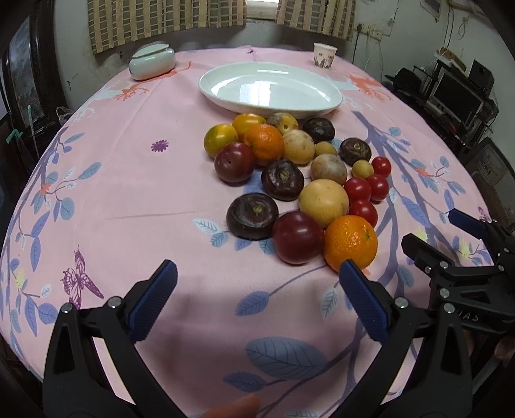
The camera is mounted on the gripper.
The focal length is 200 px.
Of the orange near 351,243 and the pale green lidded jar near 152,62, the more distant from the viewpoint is the pale green lidded jar.
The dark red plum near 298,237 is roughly 1.5 inches across.
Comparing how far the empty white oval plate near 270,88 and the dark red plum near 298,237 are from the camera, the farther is the empty white oval plate.
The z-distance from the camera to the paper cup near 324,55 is 17.3 inches.
